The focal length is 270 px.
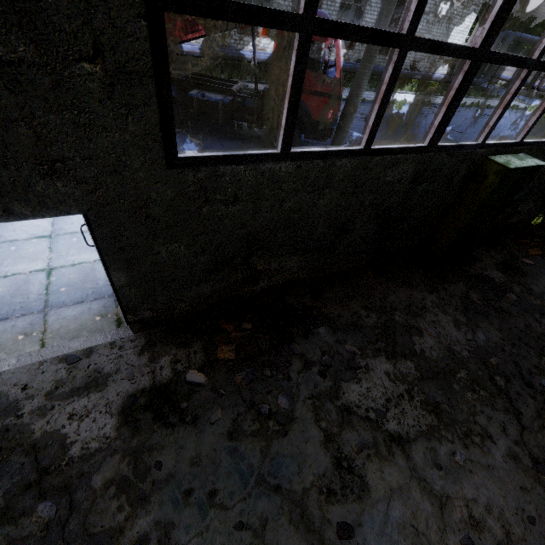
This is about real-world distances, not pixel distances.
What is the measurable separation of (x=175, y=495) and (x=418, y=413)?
11.1ft

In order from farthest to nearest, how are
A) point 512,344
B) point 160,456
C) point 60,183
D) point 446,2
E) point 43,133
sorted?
point 446,2 → point 512,344 → point 160,456 → point 60,183 → point 43,133

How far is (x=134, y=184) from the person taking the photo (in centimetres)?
270

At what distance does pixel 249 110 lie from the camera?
31.1 ft

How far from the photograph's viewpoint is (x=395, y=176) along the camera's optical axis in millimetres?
4367

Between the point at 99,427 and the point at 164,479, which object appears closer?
the point at 164,479

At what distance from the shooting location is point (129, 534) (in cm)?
273

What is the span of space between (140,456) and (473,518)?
3.99 meters

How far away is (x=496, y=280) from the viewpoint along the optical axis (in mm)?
6566

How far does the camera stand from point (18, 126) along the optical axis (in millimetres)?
2051

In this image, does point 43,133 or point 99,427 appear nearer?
point 43,133

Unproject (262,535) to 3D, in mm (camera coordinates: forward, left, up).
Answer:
(2861, 103, -2758)

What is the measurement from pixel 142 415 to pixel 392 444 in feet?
10.9

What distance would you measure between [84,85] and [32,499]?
3.96 meters

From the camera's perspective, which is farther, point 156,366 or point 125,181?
point 156,366

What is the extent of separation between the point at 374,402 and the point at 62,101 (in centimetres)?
488

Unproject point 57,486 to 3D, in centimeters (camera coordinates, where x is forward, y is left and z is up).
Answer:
(289, 228, -227)

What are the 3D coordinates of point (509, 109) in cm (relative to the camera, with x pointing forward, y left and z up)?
(2616, -2276, 1565)

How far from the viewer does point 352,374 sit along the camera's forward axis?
4297 millimetres

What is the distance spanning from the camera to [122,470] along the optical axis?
3.06 meters

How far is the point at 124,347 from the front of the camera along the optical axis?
4062 millimetres

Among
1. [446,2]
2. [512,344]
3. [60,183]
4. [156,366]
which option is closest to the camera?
[60,183]

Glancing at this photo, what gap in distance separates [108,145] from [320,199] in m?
2.67
